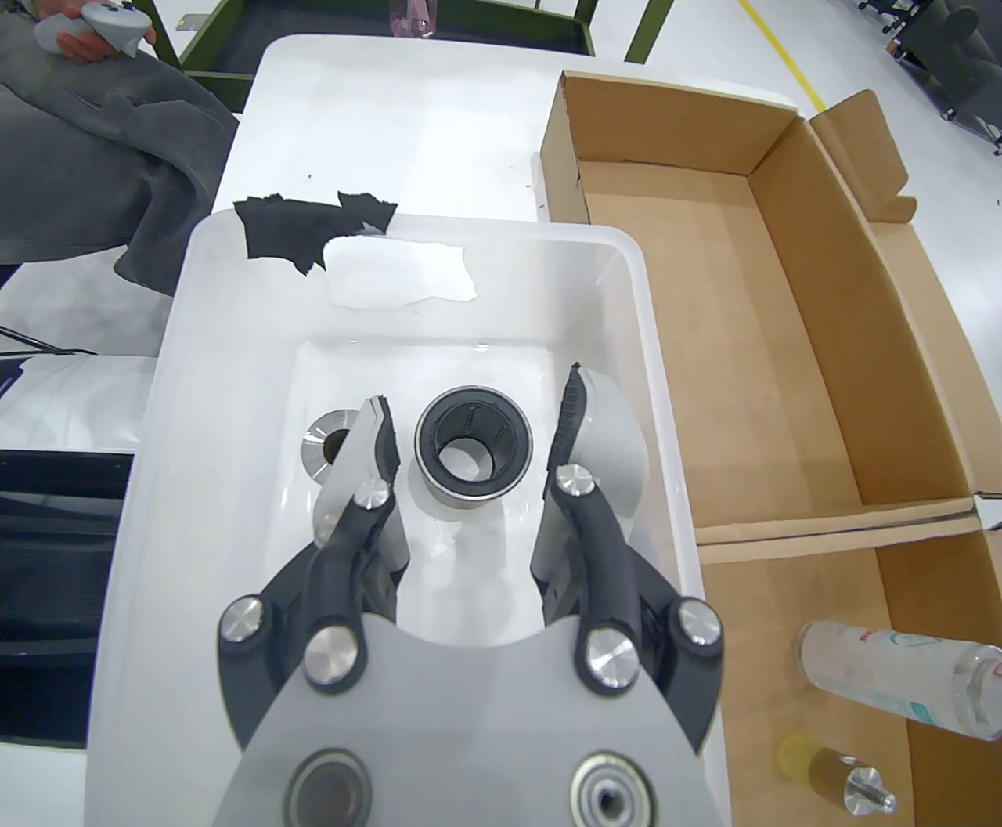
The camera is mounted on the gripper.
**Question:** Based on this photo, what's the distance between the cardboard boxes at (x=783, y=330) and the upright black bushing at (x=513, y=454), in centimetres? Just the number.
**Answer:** 26.8

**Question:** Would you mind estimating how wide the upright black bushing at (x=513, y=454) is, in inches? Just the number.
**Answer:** 2.0

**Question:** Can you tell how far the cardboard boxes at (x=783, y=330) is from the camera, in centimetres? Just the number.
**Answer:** 28.5

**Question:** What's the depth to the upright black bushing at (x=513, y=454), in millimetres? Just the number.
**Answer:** 165

